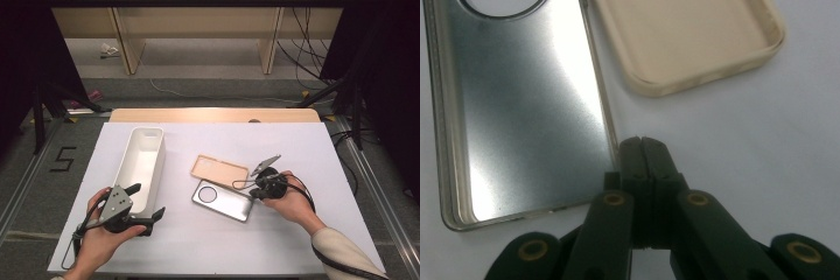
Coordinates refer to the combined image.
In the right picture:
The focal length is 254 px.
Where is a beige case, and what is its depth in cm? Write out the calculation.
Position in the image: (691, 41)
Edge pixels: (613, 48), (778, 48)
Size in pixels = 778 - 613 = 165 px
Actual size ~ 7.9 cm
Distance = focal length * actual size / size in pixels = 254 * 7.9 / 165 = 12.2 cm
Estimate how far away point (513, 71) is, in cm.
12.8
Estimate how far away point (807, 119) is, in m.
0.120
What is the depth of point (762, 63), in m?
0.125
